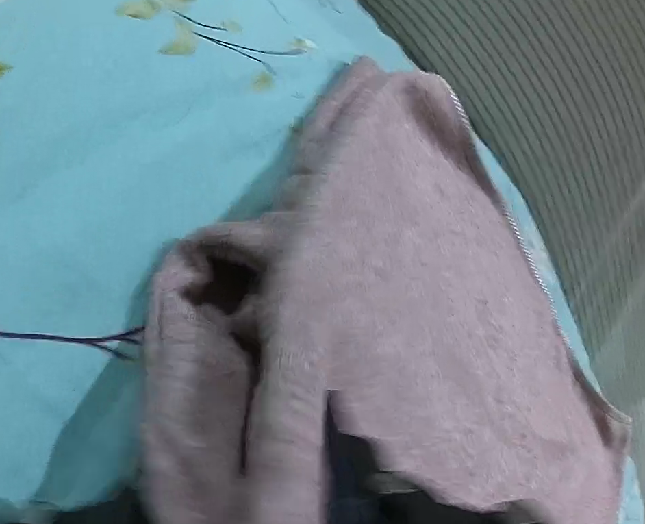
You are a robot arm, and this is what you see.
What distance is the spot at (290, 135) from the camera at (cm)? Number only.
18.6
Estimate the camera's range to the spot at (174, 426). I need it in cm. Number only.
8.8
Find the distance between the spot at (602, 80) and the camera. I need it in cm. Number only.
29.4
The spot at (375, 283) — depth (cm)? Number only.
16.2
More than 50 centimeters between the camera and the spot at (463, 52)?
no
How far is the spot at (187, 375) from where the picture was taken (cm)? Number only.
10.0
